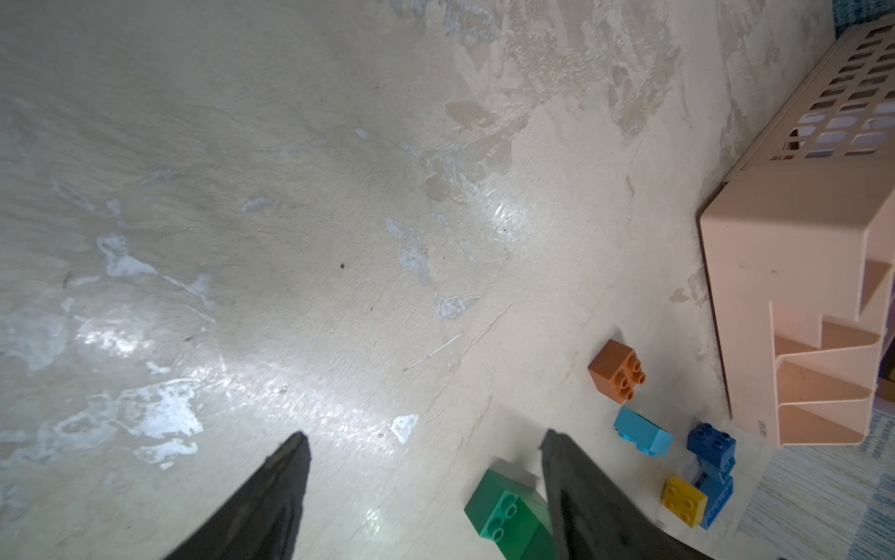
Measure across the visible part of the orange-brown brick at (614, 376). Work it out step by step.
Physical span ≈ 3.8 cm
Edges: (602, 392), (634, 351)
Span in pixels = √((634 − 602)² + (392 − 351)²) = 52 px
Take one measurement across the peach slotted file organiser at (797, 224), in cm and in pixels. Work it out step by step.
Physical span ≈ 37.5 cm
Edges: (797, 90), (797, 444)
Span in pixels = 444 − 90 = 354 px
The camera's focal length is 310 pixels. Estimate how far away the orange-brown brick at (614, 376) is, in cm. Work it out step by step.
Depth = focal length × physical span / span in pixels = 310 × 3.8 / 52 = 22.7 cm
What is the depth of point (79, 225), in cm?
10.1
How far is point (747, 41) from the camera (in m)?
0.257
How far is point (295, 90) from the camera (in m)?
0.121
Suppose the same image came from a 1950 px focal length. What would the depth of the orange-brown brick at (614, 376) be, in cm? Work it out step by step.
Depth = focal length × physical span / span in pixels = 1950 × 3.8 / 52 = 142.5 cm
